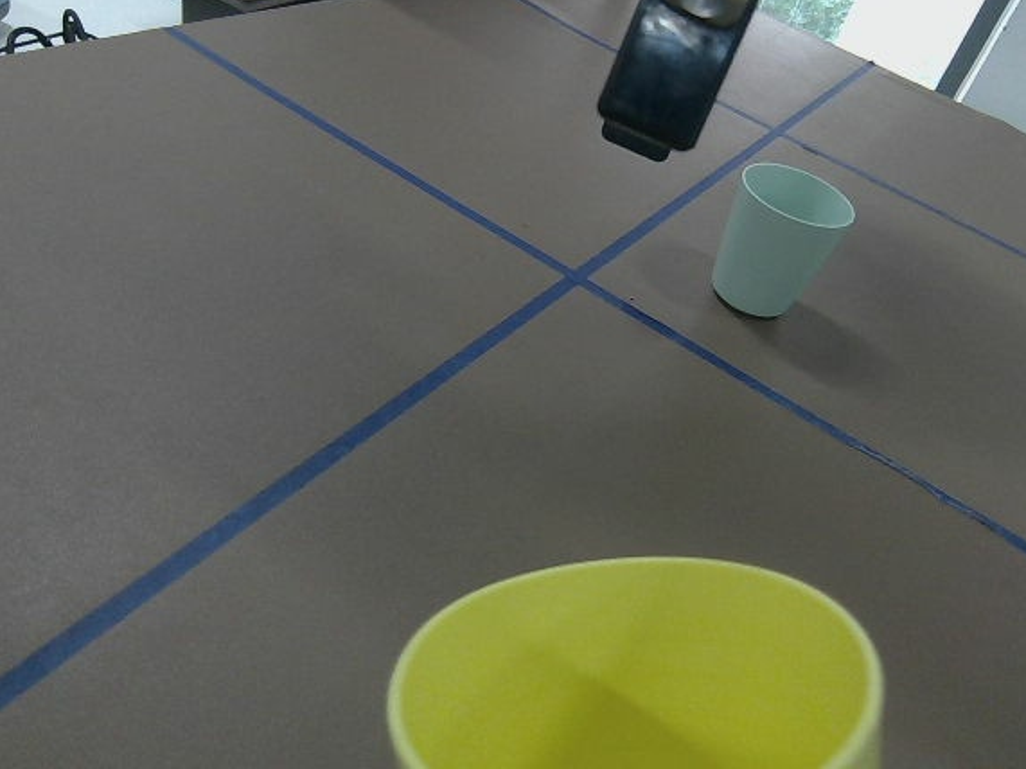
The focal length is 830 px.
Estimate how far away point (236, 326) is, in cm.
42.8
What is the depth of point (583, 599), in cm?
15.8
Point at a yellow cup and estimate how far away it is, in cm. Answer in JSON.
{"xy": [658, 662], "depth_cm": 16.1}
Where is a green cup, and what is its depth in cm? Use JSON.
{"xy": [807, 203], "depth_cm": 56.7}
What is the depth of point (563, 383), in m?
0.463
